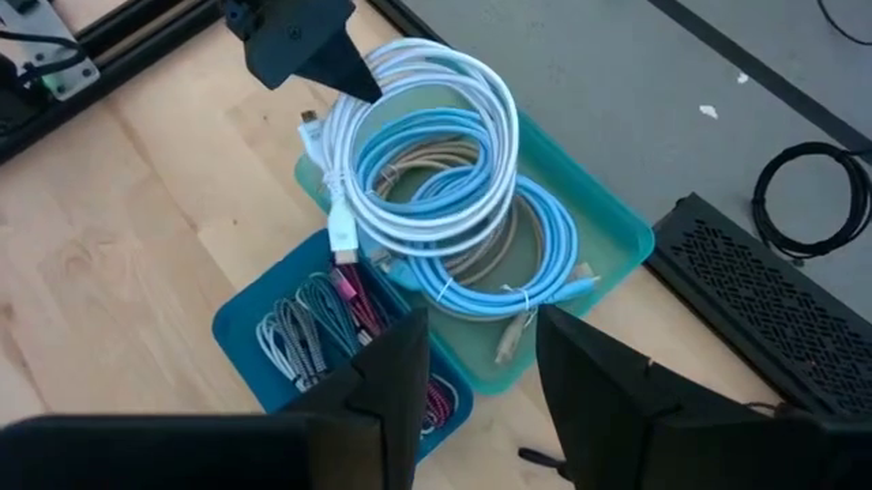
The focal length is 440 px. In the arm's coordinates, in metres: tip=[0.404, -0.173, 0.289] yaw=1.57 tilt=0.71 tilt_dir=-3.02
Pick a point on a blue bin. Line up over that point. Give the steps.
Blue bin: pixel (240, 313)
Where the gripper would land: (483, 381)
Error right in the image ≈ -0.196 m
Error up in the image ≈ 0.052 m
Image right, in the arm's axes = (cos(yaw), sin(yaw)) = (cos(1.57), sin(1.57)) = (0.001, 1.000)
Image up, in the arm's axes = (-sin(yaw), cos(yaw)) = (-1.000, 0.001)
Move = error right * image right + error up * image up = -0.196 * (0.001, 1.000) + 0.052 * (-1.000, 0.001) = (-0.052, -0.196) m
Target = tip + move = (0.404, -0.173) + (-0.052, -0.196) = (0.352, -0.369) m
Length of the move = sqrt((-0.052)^2 + (-0.196)^2) = 0.203 m
Lined up before the move (within 0.02 m)? 0.203 >= 0.02, so no
